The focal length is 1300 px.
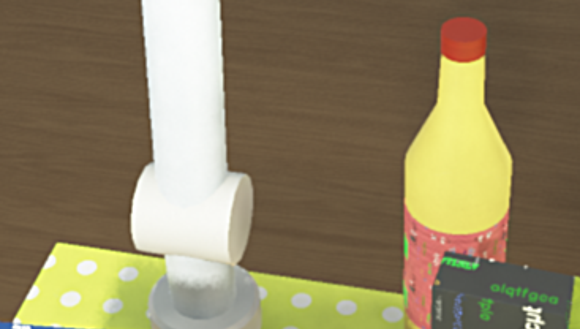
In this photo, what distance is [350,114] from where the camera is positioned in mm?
2771

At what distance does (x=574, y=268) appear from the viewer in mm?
2393

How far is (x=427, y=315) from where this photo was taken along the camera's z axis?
1005 mm

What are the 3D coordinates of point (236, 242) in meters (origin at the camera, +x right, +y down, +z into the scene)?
(-0.041, 0.059, 0.994)

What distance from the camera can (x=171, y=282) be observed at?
3.393 ft

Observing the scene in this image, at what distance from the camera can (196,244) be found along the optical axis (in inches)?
38.45

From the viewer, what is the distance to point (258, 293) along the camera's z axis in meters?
1.067

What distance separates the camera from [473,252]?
95.3cm

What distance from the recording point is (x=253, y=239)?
2488 millimetres

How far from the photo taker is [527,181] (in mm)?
2582

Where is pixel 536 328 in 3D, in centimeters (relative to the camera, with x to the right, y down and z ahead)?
(16.0, 10.6, 85.6)
